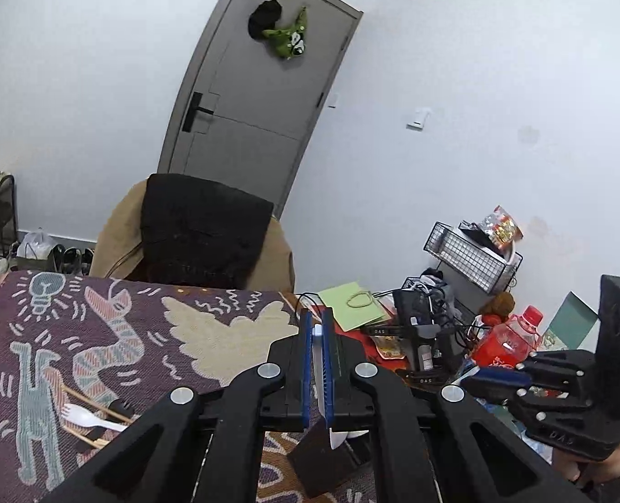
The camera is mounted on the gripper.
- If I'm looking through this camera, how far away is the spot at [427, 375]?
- 0.470 meters
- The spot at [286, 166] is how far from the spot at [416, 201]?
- 1.025 meters
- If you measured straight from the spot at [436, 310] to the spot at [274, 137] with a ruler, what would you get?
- 1.410 meters
